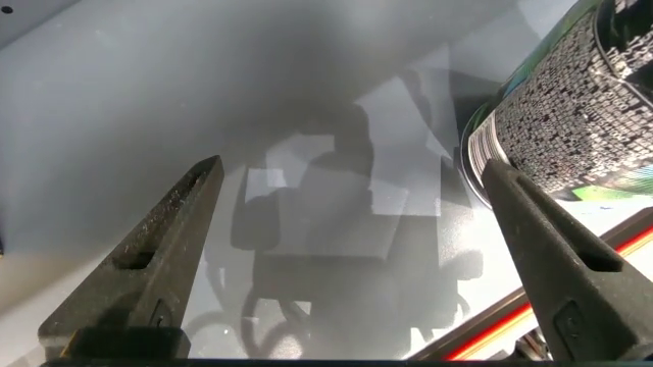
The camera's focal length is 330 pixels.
What's the distance from my viewpoint to pixel [383, 307]?
[A] 0.04 meters
[B] 0.10 meters
[C] 0.06 meters
[D] 0.15 meters
Answer: [D]
Is pixel [484, 163] located more distant from the camera compared to pixel [64, 163]?
[A] No
[B] Yes
Answer: [A]
Can you tell me which is farther away, pixel [614, 276] or pixel [29, 309]?
[A] pixel [29, 309]
[B] pixel [614, 276]
Answer: [A]
How far does pixel [316, 241] lie from the point of view of this shot?
[A] 0.05 meters
[B] 0.09 meters
[C] 0.16 meters
Answer: [C]
Depth to pixel [36, 319], please.
[A] 0.09 meters
[B] 0.18 meters
Answer: [B]
Please compute the straight-line distance between pixel [64, 163] and pixel [316, 241].
[A] 0.15 meters
[B] 0.11 meters
Answer: [A]
